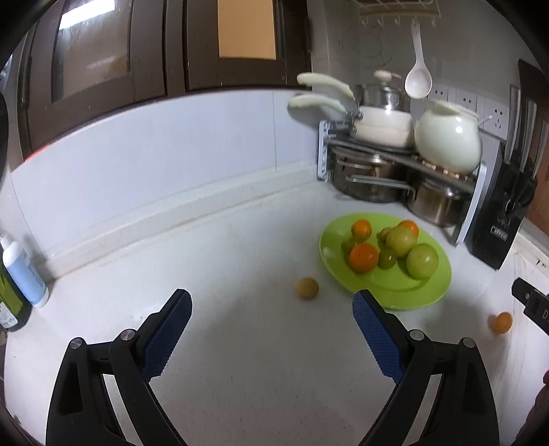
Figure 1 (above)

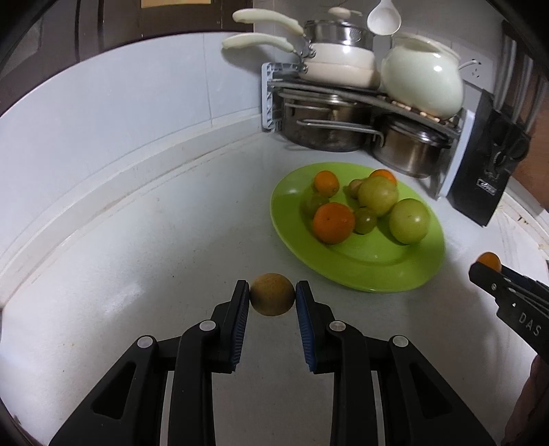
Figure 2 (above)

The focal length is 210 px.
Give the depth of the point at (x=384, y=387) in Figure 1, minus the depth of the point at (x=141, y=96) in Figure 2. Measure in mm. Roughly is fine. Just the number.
-92
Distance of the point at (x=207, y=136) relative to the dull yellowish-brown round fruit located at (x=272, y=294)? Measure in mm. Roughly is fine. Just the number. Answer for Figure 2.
353
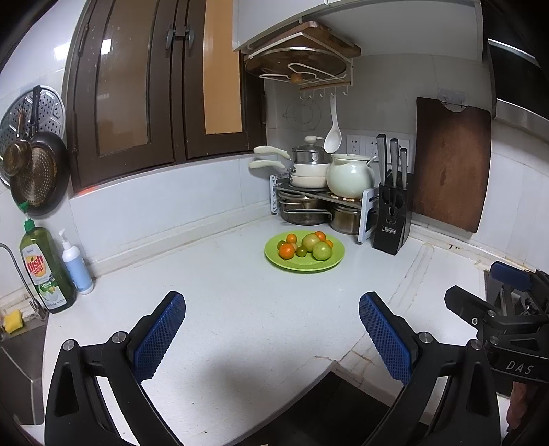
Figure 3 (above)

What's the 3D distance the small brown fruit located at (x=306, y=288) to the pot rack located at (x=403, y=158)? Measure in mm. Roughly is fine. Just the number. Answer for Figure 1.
319
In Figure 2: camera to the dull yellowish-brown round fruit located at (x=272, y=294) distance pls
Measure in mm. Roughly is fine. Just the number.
113
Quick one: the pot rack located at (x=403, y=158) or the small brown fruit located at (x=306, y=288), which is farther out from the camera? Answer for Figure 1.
pot rack
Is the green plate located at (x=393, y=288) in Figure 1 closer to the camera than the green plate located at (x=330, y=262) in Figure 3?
yep
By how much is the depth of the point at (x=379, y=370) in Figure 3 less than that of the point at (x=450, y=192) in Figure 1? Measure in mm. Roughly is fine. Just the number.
65
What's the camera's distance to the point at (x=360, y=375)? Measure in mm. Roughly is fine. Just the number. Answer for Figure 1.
158
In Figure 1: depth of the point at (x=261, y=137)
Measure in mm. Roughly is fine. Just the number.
435
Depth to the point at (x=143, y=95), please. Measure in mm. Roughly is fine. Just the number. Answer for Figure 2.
235
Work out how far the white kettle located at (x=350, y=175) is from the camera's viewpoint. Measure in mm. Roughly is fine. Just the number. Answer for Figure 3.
566
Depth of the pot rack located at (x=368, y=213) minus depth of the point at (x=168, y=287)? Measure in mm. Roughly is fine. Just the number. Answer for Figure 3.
149
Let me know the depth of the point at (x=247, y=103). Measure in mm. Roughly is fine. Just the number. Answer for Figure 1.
377
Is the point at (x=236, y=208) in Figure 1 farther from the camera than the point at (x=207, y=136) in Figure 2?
yep
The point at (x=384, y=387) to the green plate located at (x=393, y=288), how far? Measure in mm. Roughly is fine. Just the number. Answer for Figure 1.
135
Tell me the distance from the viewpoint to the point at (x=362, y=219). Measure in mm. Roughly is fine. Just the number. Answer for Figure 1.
334
